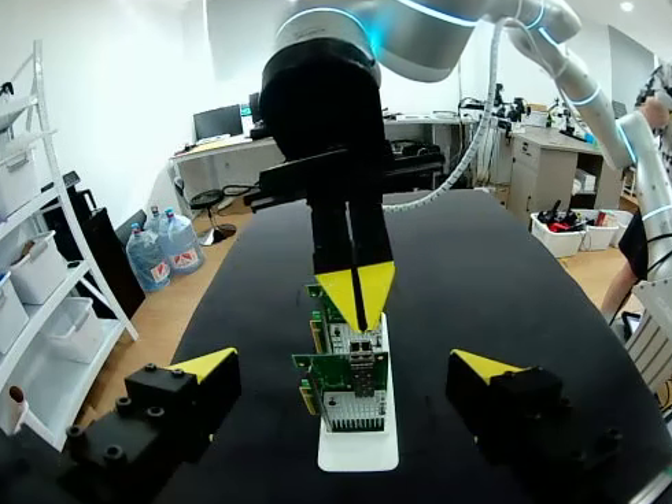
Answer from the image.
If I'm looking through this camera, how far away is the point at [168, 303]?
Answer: 1.647 m
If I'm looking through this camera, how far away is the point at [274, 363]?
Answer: 0.355 m
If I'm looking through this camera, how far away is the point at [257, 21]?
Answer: 2.275 m
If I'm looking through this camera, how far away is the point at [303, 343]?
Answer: 0.382 m
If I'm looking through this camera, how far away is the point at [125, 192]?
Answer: 1.874 m
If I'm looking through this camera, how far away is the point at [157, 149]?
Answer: 2.245 m
